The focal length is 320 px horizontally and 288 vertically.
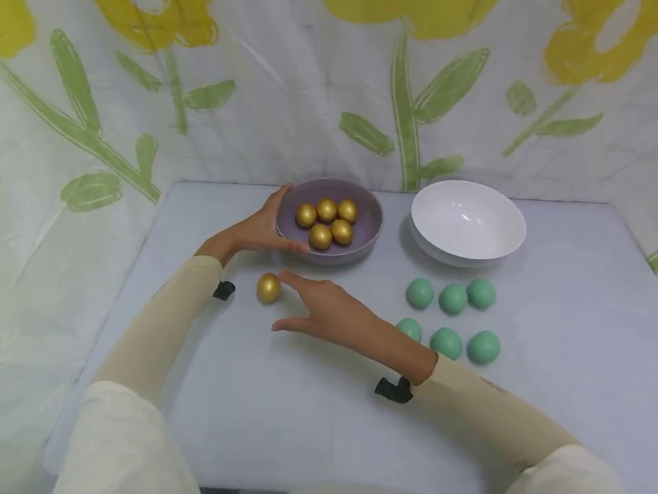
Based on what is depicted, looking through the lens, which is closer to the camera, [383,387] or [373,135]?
[383,387]

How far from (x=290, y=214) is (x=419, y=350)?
37.6 cm

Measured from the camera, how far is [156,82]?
0.504 m

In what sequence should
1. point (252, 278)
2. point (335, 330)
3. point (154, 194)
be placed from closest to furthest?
point (335, 330)
point (252, 278)
point (154, 194)

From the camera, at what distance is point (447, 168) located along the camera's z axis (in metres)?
0.655

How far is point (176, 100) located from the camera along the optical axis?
1.747 feet

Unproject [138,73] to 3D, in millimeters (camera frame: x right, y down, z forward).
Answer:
(-292, -295, 492)

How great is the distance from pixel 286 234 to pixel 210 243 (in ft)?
0.553

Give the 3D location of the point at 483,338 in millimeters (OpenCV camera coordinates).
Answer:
(246, 162, 519)

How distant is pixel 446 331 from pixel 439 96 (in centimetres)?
41.1

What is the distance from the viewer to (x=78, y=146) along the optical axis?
1.506 feet

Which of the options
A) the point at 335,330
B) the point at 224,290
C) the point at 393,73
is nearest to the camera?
the point at 335,330

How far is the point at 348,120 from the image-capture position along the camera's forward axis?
0.570 m

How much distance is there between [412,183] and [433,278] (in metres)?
0.236

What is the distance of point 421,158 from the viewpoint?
2.094ft

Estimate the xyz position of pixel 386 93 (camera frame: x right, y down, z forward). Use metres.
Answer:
(0.092, -0.271, 0.517)

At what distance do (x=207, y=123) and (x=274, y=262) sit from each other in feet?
0.998

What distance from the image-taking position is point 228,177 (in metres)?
0.709

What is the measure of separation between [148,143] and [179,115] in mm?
111

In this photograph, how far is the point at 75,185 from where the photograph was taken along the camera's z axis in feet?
1.511

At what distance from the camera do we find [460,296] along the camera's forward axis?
22.39 inches

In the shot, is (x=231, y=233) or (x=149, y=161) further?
(x=149, y=161)

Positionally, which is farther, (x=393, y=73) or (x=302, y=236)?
(x=302, y=236)
